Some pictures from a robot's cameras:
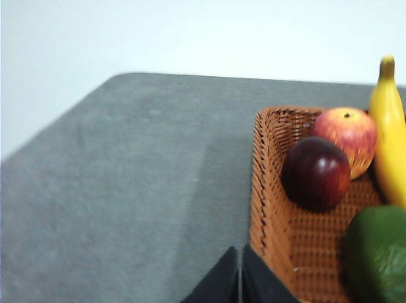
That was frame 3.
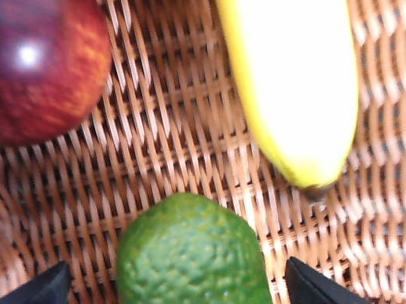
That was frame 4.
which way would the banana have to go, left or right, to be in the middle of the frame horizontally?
left
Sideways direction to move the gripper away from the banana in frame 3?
left
